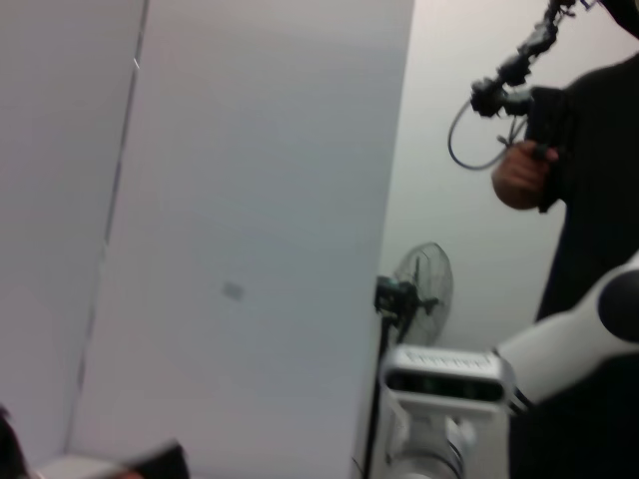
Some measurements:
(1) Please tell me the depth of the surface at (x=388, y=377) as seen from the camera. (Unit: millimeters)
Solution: 453 millimeters
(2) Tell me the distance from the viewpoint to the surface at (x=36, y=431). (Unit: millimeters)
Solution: 765 millimeters
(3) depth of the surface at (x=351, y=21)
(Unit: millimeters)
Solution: 826 millimeters
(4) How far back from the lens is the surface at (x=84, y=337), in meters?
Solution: 0.842 meters
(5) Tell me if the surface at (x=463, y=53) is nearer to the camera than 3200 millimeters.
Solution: yes
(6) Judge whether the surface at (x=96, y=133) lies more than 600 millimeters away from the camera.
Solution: yes
